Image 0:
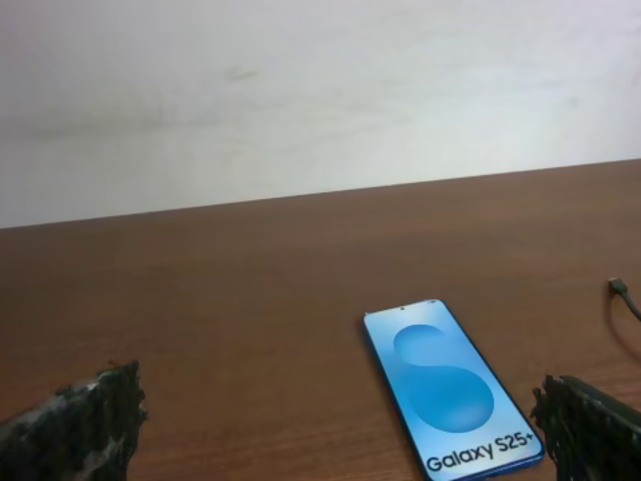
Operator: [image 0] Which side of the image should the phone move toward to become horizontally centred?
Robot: left
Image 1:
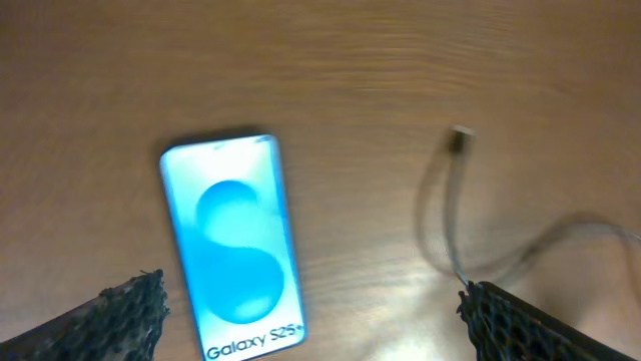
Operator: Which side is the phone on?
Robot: left
